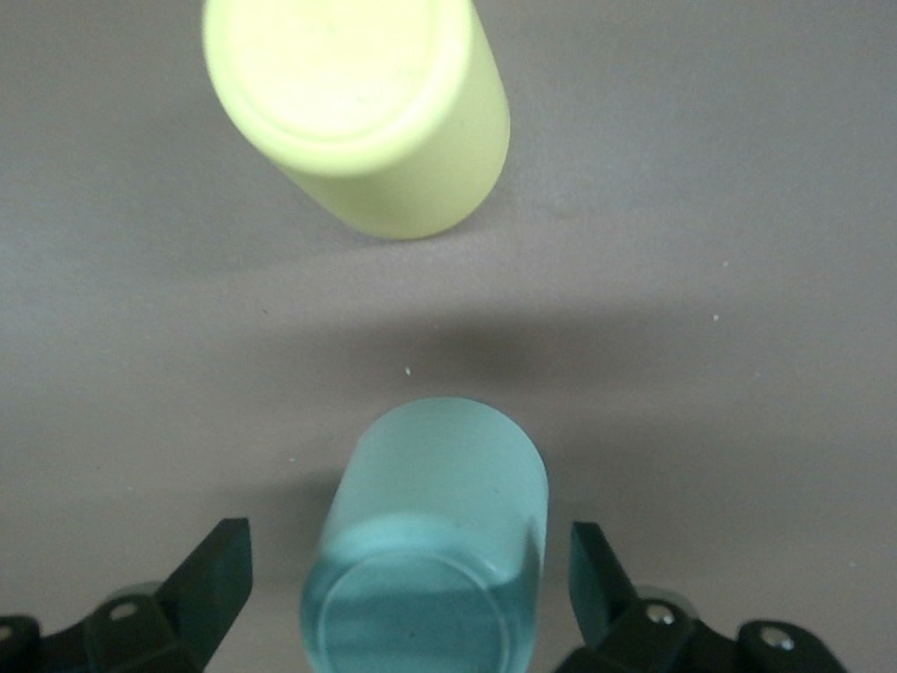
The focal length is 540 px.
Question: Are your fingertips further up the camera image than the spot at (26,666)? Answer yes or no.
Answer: yes

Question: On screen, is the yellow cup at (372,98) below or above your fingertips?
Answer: above

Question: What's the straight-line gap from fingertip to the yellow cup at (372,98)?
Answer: around 4.8 in

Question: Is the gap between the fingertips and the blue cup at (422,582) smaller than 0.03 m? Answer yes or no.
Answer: no

